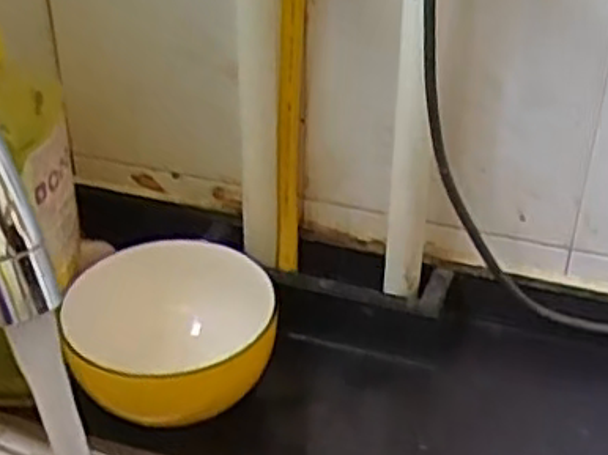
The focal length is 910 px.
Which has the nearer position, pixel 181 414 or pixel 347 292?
pixel 181 414

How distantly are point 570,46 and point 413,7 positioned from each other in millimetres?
110

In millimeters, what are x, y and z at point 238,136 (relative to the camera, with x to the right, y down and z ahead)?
(-48, -67, 662)

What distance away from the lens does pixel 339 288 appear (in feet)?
2.102

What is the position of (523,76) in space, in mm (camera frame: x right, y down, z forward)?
(141, -97, 577)

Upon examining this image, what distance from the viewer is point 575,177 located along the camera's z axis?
2.004 ft

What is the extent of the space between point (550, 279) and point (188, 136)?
28.8 cm

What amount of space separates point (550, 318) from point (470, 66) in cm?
19.1

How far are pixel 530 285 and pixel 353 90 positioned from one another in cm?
19.2

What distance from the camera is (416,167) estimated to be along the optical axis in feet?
2.053

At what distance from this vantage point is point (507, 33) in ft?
1.849

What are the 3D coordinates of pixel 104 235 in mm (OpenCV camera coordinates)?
(-162, 6, 745)

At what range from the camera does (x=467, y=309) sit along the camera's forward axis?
2.168 feet

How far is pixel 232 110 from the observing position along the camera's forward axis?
0.649m

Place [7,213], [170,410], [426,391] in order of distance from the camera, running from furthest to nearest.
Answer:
[426,391] > [170,410] > [7,213]

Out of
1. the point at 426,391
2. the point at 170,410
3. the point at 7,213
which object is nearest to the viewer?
the point at 7,213

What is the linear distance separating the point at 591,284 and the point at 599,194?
79 millimetres

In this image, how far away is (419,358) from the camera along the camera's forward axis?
64.2 centimetres

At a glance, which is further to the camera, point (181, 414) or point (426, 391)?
point (426, 391)

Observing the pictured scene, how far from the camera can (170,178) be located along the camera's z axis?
725 millimetres

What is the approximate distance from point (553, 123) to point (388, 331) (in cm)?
18.5

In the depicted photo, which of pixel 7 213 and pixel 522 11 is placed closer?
pixel 7 213

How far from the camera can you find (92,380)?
1.764ft
